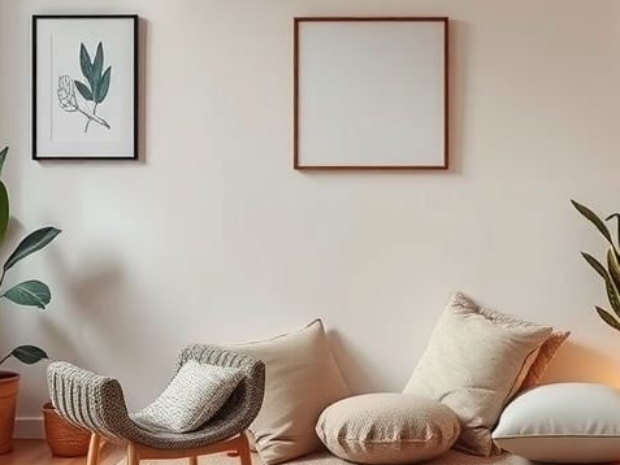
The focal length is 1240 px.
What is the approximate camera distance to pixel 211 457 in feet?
17.0

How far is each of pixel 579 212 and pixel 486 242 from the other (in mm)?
424

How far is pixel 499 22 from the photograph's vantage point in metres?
5.38

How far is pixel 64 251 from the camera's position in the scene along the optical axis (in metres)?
5.60

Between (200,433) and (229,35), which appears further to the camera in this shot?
(229,35)

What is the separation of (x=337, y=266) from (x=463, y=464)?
3.51 feet

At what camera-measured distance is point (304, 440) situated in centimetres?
510

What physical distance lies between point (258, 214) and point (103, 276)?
744 millimetres

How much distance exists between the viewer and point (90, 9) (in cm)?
555

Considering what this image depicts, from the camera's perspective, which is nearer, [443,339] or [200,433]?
[200,433]

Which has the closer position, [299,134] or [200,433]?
[200,433]

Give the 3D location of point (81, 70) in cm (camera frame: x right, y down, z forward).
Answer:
(-101, -72, 554)

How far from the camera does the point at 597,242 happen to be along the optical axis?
5.39m

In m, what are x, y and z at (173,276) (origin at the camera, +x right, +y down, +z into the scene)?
(-0.61, 0.19, 5.57)

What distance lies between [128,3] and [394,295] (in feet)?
5.77

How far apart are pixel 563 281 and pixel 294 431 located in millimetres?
1362

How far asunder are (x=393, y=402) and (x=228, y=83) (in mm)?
1596

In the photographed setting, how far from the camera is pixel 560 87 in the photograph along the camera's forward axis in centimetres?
538

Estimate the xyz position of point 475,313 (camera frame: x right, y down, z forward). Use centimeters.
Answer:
(71, 35, 534)

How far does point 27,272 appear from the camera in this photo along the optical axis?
18.4ft

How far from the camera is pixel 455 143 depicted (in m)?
5.42
